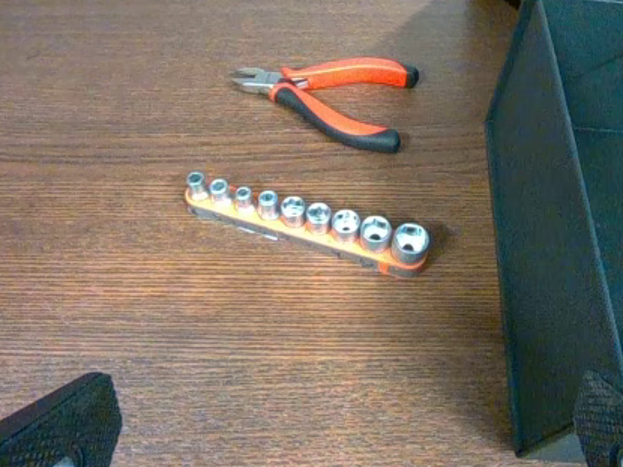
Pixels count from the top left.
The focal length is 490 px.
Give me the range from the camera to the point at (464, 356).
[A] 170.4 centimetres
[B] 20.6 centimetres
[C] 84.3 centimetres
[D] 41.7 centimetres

B

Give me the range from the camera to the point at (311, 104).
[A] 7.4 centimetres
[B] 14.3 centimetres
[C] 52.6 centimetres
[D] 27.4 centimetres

D

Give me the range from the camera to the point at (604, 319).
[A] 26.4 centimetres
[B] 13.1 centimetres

B

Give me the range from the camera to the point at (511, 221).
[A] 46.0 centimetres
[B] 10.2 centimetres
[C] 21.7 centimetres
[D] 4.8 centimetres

C

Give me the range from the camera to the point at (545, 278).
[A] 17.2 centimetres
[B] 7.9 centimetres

A

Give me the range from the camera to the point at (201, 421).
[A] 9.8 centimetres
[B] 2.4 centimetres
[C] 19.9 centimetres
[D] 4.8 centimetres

C

